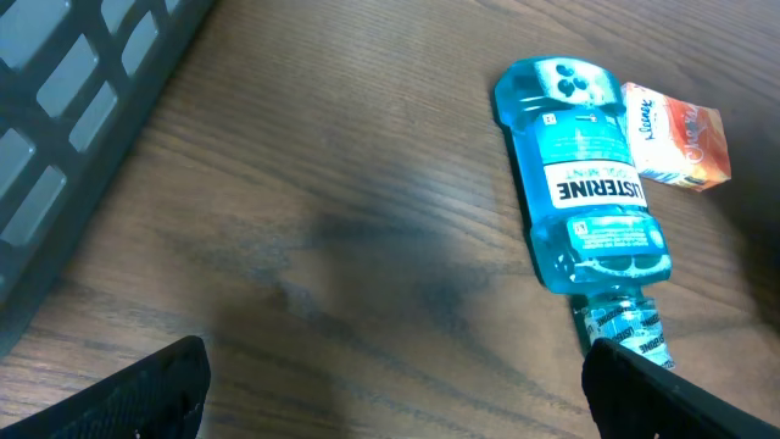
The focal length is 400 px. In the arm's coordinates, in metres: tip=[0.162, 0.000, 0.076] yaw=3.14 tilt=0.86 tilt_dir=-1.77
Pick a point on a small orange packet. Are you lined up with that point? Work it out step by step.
Small orange packet: at (675, 135)
Spot straight below the gripper: (344, 369)
Gap right in the image ≈ 0.193 m
Gap up in the image ≈ 0.136 m
Image right, in the arm's axes = (cos(yaw), sin(yaw)) = (cos(3.14), sin(3.14)) = (-1.000, 0.002)
Image up, in the arm's axes = (-sin(yaw), cos(yaw)) = (-0.002, -1.000)
Move = gap right · image right + gap up · image up = 0.193 · (-1.000, 0.002) + 0.136 · (-0.002, -1.000) = (-0.193, -0.136) m
Goal = tip + move = (0.162, 0.000) + (-0.193, -0.136) = (-0.031, -0.136) m
Distance to move = √((-0.193)² + (-0.136)²) = 0.236 m
Lined up (within 0.02 m)? 0.236 ≥ 0.02, so no
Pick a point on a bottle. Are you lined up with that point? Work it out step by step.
Bottle: at (600, 250)
Spot straight below the gripper: (344, 369)
Gap right in the image ≈ 0.115 m
Gap up in the image ≈ 0.054 m
Image right, in the arm's axes = (cos(yaw), sin(yaw)) = (cos(3.14), sin(3.14)) = (-1.000, 0.002)
Image up, in the arm's axes = (-sin(yaw), cos(yaw)) = (-0.002, -1.000)
Move = gap right · image right + gap up · image up = 0.115 · (-1.000, 0.002) + 0.054 · (-0.002, -1.000) = (-0.115, -0.054) m
Goal = tip + move = (0.162, 0.000) + (-0.115, -0.054) = (0.047, -0.054) m
Distance to move = √((-0.115)² + (-0.054)²) = 0.127 m
Lined up (within 0.02 m)? 0.127 ≥ 0.02, so no
